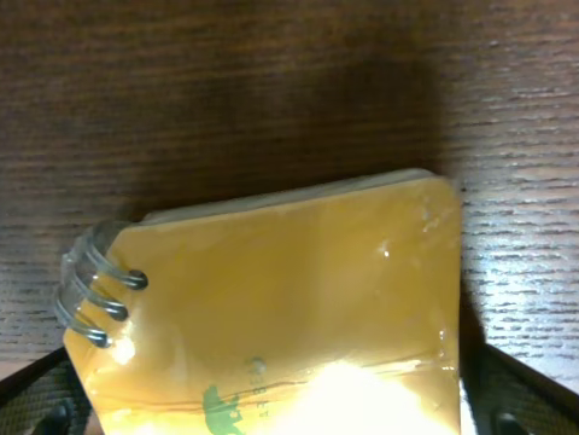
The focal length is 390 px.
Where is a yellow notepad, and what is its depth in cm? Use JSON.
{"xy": [284, 331], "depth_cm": 7.3}
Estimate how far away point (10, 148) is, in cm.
7.9
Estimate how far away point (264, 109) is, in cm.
7.4
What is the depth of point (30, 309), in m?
0.10
